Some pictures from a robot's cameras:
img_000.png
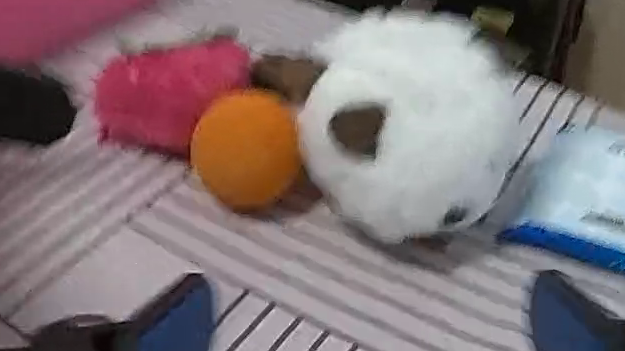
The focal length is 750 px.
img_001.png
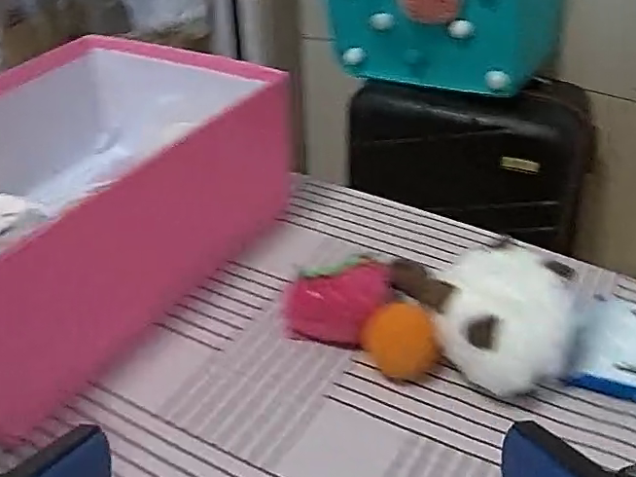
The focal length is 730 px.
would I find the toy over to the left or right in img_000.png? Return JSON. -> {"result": "left"}
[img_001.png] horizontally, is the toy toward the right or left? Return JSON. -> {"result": "right"}
